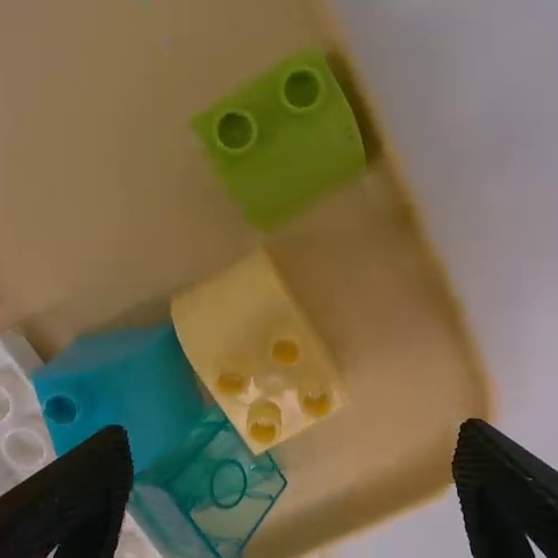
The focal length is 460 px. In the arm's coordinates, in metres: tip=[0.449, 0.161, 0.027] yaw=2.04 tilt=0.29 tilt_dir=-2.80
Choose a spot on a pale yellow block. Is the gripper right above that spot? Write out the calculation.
Pale yellow block: at (242, 337)
Spot straight below the gripper: (290, 390)
Offset right in the image ≈ -0.013 m
Offset up in the image ≈ 0.014 m
Image right, in the arm's axes = (cos(yaw), sin(yaw)) = (cos(2.04), sin(2.04)) = (-0.452, 0.892)
Image up, in the arm's axes = (-sin(yaw), cos(yaw)) = (-0.892, -0.452)
Move = offset right × image right + offset up × image up = -0.013 × (-0.452, 0.892) + 0.014 × (-0.892, -0.452) = (-0.007, -0.018) m
Goal = tip + move = (0.449, 0.161) + (-0.007, -0.018) = (0.442, 0.143) m
Distance to move = √((-0.007)² + (-0.018)²) = 0.019 m
Lined up (within 0.02 m)? 0.019 < 0.02, so yes
